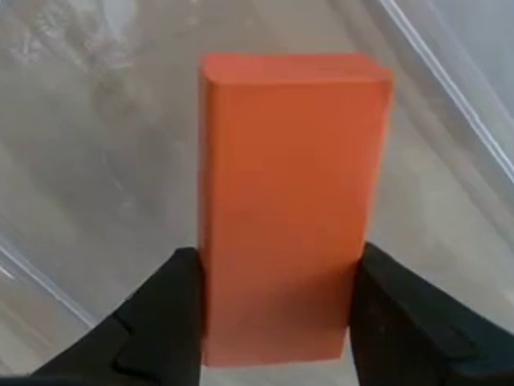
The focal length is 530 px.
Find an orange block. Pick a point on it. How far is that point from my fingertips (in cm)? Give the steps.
Where the fingertips would meet: pixel (272, 267), depth ≈ 10.9 cm
Orange block: pixel (295, 109), depth ≈ 8.2 cm
Forward = object depth − fingertip depth = 8.2 − 10.9 = -2.7 cm
Right of the fingertips ≈ 0.1 cm
Down from the fingertips ≈ -2.9 cm
Total distance = √(forward² + right² + down²) = √((-2.7)² + 0.1² + (-2.9)²) = 4.0 cm
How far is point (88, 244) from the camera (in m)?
0.152
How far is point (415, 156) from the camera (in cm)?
13.3
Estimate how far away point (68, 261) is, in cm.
15.5
